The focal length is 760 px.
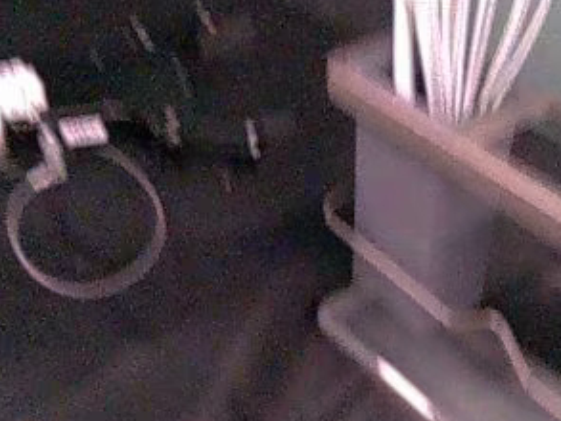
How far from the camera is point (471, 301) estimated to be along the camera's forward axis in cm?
37.2

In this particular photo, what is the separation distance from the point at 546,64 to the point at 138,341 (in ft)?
2.261

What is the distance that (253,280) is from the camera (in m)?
0.457

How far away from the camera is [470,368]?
15.02 inches

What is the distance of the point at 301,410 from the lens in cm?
37.9

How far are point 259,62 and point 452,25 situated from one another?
41.0 cm

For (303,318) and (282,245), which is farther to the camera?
(282,245)

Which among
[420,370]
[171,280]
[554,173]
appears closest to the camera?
[554,173]

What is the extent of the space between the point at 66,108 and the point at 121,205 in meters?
0.126

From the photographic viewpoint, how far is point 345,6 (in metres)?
0.972

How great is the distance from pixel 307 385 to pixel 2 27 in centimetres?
54.4

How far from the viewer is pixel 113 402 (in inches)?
15.25

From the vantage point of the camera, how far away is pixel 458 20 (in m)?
0.297

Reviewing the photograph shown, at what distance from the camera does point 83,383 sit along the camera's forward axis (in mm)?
398

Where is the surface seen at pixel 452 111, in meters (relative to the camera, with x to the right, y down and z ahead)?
(0.070, -0.040, 0.302)

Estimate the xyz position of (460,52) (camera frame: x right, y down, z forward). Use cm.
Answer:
(7.3, -6.4, 30.1)

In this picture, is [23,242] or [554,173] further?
[23,242]

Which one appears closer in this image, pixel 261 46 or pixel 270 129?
pixel 270 129

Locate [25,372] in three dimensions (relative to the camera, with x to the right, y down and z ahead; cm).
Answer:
(-13.4, 8.6, 40.6)

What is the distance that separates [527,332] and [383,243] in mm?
125

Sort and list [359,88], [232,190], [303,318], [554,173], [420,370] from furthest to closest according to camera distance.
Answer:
[232,190] → [303,318] → [420,370] → [359,88] → [554,173]

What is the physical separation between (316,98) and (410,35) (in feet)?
1.039

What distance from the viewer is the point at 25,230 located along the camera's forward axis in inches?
19.48
